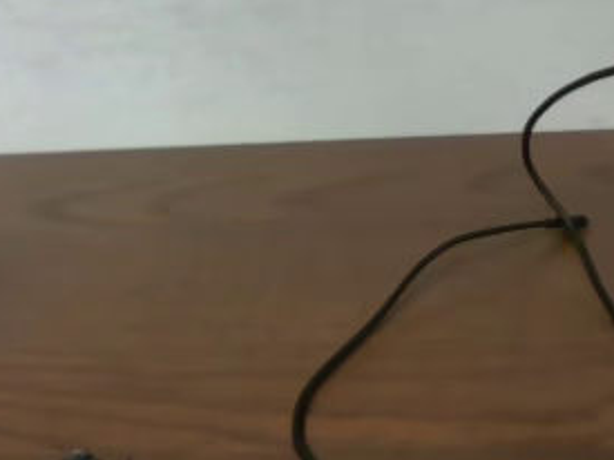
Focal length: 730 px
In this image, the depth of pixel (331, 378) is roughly 37.0 centimetres.
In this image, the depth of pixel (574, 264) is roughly 41.7 centimetres.
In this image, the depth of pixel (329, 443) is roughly 33.2 centimetres.
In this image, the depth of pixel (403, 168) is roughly 56.6 centimetres.
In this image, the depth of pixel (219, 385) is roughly 38.2 centimetres.
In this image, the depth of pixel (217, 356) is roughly 40.3 centimetres.
